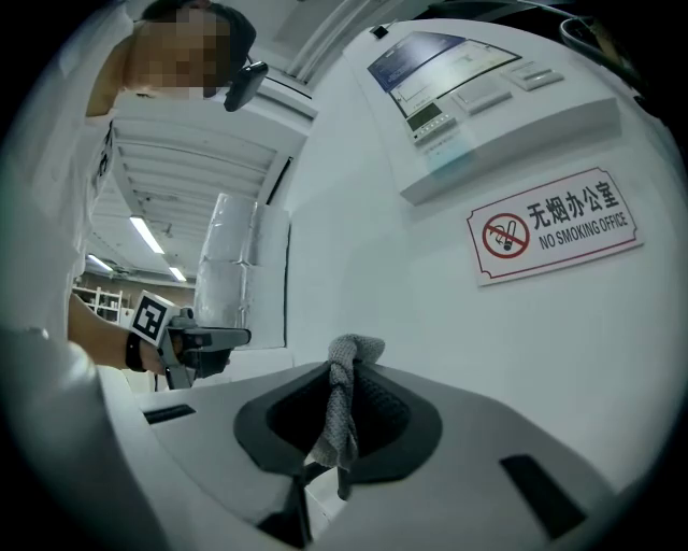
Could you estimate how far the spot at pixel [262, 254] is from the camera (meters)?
0.676 meters.
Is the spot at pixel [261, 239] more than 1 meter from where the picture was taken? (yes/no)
No.
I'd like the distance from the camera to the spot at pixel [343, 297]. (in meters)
0.409 meters.
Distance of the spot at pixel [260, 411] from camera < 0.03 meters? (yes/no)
No.
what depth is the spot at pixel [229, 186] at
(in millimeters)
1617 millimeters.
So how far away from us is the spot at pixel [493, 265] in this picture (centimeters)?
17.5 centimeters.
